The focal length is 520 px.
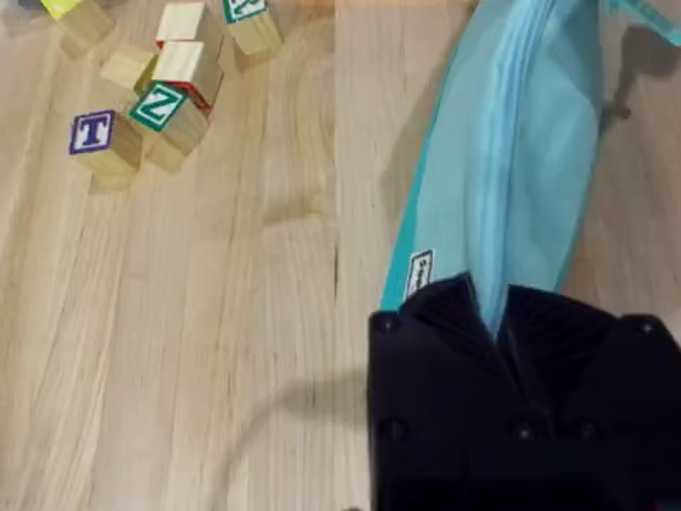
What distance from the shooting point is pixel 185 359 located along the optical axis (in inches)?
11.70

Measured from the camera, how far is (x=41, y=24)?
1.381 feet

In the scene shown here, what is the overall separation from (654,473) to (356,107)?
27.3cm

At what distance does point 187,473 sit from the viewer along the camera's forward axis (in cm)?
27.5

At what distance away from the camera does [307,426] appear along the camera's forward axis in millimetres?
269

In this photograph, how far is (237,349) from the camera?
11.48 inches

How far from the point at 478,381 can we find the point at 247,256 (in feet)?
0.68

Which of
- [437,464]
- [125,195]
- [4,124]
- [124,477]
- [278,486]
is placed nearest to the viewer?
[437,464]

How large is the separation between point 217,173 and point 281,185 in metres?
0.04

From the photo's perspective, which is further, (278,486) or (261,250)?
(261,250)

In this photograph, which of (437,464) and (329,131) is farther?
(329,131)

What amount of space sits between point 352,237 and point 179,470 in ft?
0.51

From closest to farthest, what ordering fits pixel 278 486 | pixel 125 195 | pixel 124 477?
1. pixel 278 486
2. pixel 124 477
3. pixel 125 195

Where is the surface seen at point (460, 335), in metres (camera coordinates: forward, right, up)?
(0.149, 0.035, -0.023)

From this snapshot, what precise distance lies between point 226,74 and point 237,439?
0.24 m

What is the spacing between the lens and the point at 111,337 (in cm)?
31.3

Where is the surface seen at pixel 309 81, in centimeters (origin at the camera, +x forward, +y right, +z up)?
(34.2, -2.0, 11.4)

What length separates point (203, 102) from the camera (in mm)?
343

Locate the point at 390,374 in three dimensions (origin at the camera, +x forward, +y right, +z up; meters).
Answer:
(0.130, 0.013, -0.030)

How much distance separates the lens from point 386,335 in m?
0.15

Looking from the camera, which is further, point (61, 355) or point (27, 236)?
point (27, 236)

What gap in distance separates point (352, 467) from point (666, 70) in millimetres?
279

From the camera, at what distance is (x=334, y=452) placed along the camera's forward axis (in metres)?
0.26
